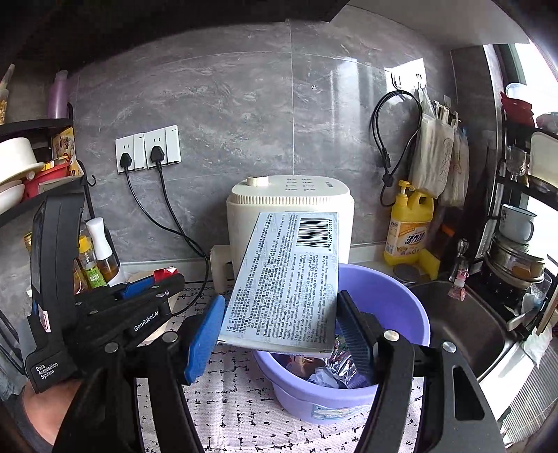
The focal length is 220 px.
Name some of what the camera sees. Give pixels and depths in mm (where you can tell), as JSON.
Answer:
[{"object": "yellow detergent bottle", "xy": [410, 223], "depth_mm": 493}, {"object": "purple basin", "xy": [412, 313], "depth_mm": 204}, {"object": "red carton", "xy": [165, 274]}, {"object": "sink", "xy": [464, 324]}]

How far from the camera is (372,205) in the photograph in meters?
0.55

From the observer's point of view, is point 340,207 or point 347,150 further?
point 347,150

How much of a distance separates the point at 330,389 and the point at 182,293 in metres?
0.45

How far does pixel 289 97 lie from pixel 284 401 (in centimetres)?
55.9

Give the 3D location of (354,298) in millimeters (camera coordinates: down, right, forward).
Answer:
(85, 109, 286)

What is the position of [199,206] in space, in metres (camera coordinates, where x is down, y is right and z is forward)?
(-0.077, -0.188, 0.481)

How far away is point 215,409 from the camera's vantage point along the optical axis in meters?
0.23

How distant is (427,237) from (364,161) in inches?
11.84

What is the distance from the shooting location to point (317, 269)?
133 mm

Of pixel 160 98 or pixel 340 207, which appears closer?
pixel 340 207

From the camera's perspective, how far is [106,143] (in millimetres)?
365

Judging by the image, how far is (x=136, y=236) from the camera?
0.48 metres

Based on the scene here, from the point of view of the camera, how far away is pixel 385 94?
16.48 inches

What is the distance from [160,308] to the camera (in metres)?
0.12

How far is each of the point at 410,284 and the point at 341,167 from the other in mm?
351

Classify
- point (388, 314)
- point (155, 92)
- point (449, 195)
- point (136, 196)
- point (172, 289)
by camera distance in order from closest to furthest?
point (172, 289) < point (388, 314) < point (155, 92) < point (136, 196) < point (449, 195)

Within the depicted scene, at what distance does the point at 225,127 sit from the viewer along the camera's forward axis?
416 mm
